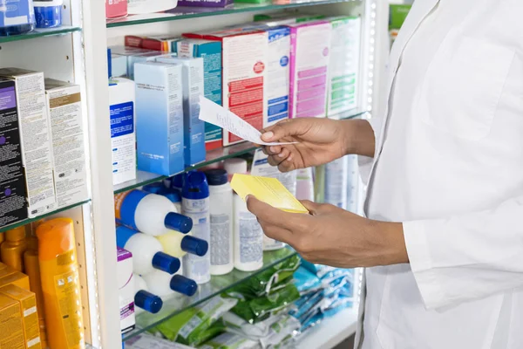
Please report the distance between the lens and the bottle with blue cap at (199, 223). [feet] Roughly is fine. Around 6 ft.
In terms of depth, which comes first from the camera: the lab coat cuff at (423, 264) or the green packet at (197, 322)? The lab coat cuff.
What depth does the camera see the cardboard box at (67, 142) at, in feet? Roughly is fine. Around 5 ft.
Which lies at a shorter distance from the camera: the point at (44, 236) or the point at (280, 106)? The point at (44, 236).
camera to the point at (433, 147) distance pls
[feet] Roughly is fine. Around 5 ft.
